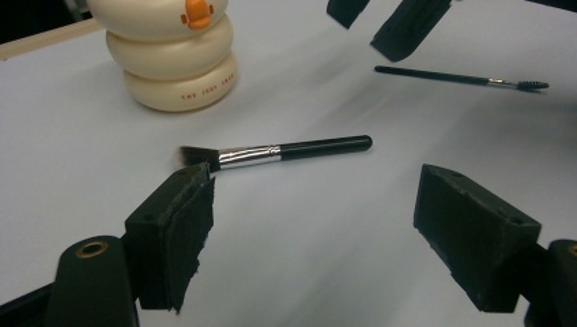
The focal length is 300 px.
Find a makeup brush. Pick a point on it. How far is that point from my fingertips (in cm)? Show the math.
Where the fingertips would meet: pixel (313, 183), depth ≈ 11.4 cm
Makeup brush: pixel (246, 156), depth ≈ 22.4 cm
Forward = object depth - fingertip depth = 22.4 - 11.4 = 11.0 cm
Right of the fingertips ≈ -4.1 cm
Down from the fingertips ≈ -1.3 cm
Distance = √(forward² + right² + down²) = √(11.0² + (-4.1)² + (-1.3)²) = 11.8 cm
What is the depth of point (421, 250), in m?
0.188
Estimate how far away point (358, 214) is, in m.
0.203
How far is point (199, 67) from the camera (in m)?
0.234
